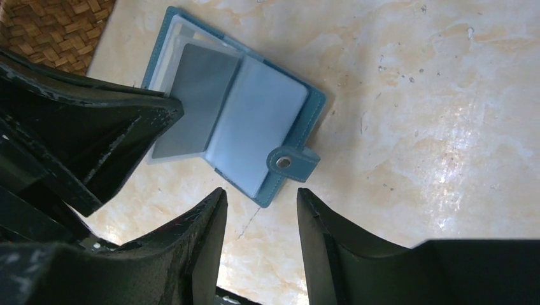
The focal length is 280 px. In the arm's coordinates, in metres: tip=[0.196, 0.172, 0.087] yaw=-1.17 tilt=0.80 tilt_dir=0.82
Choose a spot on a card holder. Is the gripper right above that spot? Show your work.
Card holder: pixel (253, 107)
Where the gripper would land: (285, 177)
Gap right in the image ≈ -0.032 m
Gap up in the image ≈ 0.046 m
Image right, in the arm's axes = (cos(yaw), sin(yaw)) = (cos(-1.17), sin(-1.17)) = (0.390, -0.921)
Image up, in the arm's axes = (-sin(yaw), cos(yaw)) = (0.921, 0.390)
Move = gap right × image right + gap up × image up = -0.032 × (0.390, -0.921) + 0.046 × (0.921, 0.390) = (0.030, 0.047) m
Target = tip + move = (0.196, 0.172) + (0.030, 0.047) = (0.226, 0.219) m
Length of the move = √(0.030² + 0.047²) = 0.056 m
Lined up (within 0.02 m)? 0.056 ≥ 0.02, so no
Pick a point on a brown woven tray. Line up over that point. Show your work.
Brown woven tray: pixel (51, 28)
Where the gripper would land: (285, 177)
Gap right in the image ≈ -0.204 m
Gap up in the image ≈ 0.110 m
Image right, in the arm's axes = (cos(yaw), sin(yaw)) = (cos(-1.17), sin(-1.17)) = (0.390, -0.921)
Image up, in the arm's axes = (-sin(yaw), cos(yaw)) = (0.921, 0.390)
Move = gap right × image right + gap up × image up = -0.204 × (0.390, -0.921) + 0.110 × (0.921, 0.390) = (0.022, 0.231) m
Target = tip + move = (0.196, 0.172) + (0.022, 0.231) = (0.218, 0.403) m
Length of the move = √(0.022² + 0.231²) = 0.232 m
Lined up before moving (within 0.02 m)? 0.232 ≥ 0.02, so no
